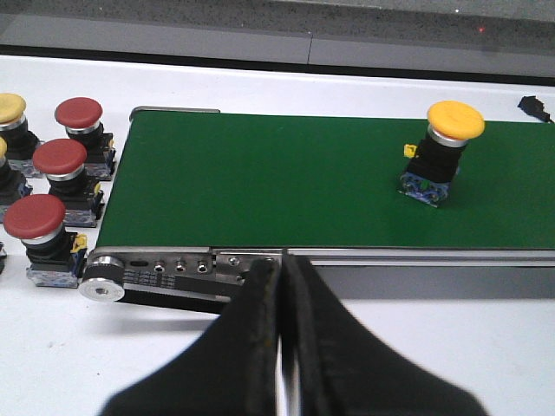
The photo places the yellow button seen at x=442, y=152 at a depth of 0.301 m.
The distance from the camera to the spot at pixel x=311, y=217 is 0.314 m.
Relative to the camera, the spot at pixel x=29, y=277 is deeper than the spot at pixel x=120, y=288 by 0.053 m.
